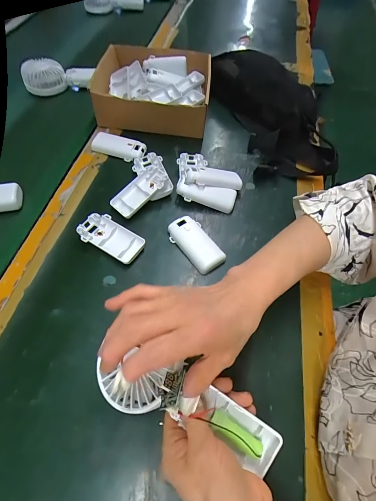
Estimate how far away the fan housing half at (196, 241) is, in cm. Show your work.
Edges: (174, 220), (215, 268)
True size ≈ 9.1 cm
Apparent size = sqrt((215 - 174)^2 + (268 - 220)^2) = 63 px
Focal length ≈ 260 px
Distance = focal length * true size / apparent size = 260 * 9.1 / 63 = 37.6 cm
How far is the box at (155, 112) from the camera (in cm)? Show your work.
Edges: (89, 89), (210, 89)
True size ≈ 24.5 cm
Apparent size = 210 - 89 = 121 px
Distance = focal length * true size / apparent size = 260 * 24.5 / 121 = 52.6 cm
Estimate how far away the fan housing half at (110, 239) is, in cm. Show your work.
Edges: (84, 220), (137, 256)
True size ≈ 9.2 cm
Apparent size = sqrt((137 - 84)^2 + (256 - 220)^2) = 64 px
Distance = focal length * true size / apparent size = 260 * 9.2 / 64 = 37.4 cm
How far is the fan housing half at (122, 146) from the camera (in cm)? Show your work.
Edges: (92, 139), (144, 155)
True size ≈ 9.6 cm
Apparent size = sqrt((144 - 92)^2 + (155 - 139)^2) = 54 px
Distance = focal length * true size / apparent size = 260 * 9.6 / 54 = 46.2 cm
